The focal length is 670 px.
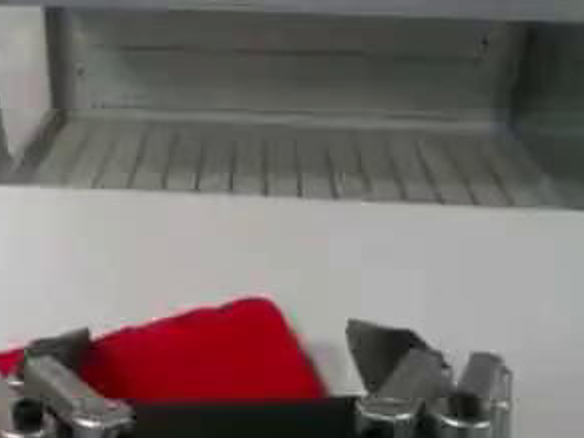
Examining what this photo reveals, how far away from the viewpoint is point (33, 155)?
3.792 feet

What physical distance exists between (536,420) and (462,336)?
0.125ft

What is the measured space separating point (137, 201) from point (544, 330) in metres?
0.173

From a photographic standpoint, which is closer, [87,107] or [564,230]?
[564,230]

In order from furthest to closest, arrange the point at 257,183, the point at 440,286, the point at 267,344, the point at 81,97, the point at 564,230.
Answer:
1. the point at 81,97
2. the point at 257,183
3. the point at 564,230
4. the point at 440,286
5. the point at 267,344

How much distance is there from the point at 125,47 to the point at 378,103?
52.4cm

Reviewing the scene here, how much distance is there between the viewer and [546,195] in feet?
3.838

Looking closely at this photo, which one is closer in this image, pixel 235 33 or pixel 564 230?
pixel 564 230

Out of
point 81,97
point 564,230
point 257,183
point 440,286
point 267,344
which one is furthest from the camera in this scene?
point 81,97

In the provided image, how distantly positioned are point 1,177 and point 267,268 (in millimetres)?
899

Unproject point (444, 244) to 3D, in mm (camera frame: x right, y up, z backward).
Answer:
(62, -10, -286)

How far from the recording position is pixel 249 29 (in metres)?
1.291

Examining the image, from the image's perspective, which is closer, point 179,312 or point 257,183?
point 179,312

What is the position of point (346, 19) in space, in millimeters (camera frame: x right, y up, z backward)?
(100, 382, -1283)

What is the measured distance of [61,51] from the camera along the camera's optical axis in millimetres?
1301

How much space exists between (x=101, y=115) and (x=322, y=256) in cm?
120.7

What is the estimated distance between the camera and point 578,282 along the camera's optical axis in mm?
270

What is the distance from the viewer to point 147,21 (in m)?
1.283

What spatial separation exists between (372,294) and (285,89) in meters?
1.140

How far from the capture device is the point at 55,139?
1.271 m

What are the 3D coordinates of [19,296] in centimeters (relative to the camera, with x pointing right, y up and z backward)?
(-10.1, -2.9, -23.5)

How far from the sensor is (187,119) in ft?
4.543

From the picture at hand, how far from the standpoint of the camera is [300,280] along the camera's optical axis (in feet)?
0.844
